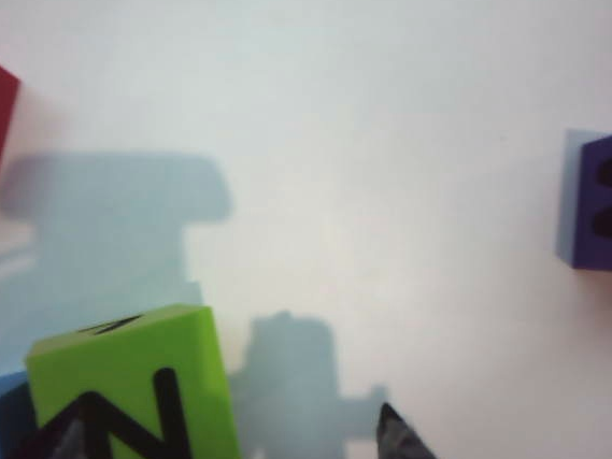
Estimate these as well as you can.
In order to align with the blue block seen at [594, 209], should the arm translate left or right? Right
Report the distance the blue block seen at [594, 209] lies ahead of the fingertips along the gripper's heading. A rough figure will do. 4 inches
